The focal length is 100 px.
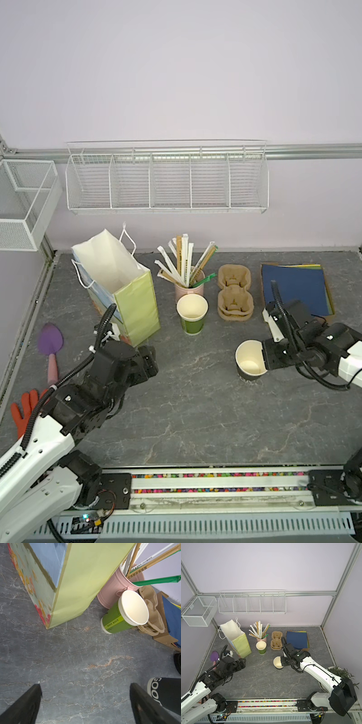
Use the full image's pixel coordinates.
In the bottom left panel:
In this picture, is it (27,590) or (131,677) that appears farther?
(131,677)

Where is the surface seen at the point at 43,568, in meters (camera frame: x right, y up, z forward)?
(-0.059, 0.077, 0.124)

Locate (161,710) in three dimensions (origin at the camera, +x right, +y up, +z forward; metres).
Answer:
(0.044, -0.045, 0.068)

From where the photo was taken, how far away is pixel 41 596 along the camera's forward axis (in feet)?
0.570

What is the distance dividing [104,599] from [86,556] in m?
0.239

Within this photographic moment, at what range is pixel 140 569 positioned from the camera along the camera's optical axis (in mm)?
302

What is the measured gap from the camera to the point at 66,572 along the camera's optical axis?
4.34 inches

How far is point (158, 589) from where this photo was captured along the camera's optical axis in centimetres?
64.9

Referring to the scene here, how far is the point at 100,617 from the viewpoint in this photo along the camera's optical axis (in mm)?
340

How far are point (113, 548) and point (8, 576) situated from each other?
0.861ft

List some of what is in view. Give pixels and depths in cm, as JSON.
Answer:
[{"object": "green paper bag", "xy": [78, 582], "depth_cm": 13.9}, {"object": "cup", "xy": [172, 697], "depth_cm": 24.7}]

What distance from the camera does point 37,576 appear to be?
149 mm

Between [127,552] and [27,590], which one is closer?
[127,552]

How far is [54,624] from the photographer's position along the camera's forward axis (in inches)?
9.53

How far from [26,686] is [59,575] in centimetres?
20.4

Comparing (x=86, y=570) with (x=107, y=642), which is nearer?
(x=86, y=570)

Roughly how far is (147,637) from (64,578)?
0.406 metres

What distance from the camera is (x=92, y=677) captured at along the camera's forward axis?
268mm
